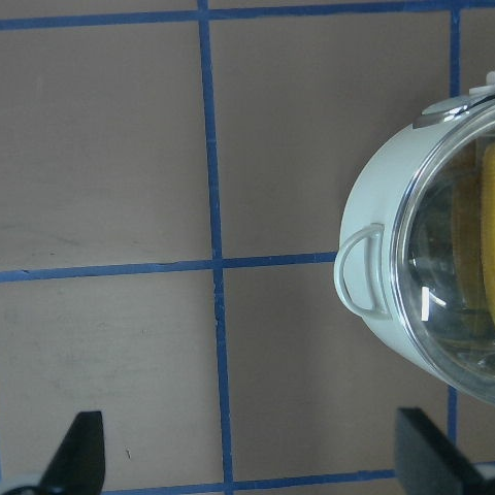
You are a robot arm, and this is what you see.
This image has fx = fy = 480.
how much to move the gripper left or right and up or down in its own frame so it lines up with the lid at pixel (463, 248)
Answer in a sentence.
You'd move 21.8 centimeters right and 3.0 centimeters up.
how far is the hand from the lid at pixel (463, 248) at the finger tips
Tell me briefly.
35.0 centimeters away.
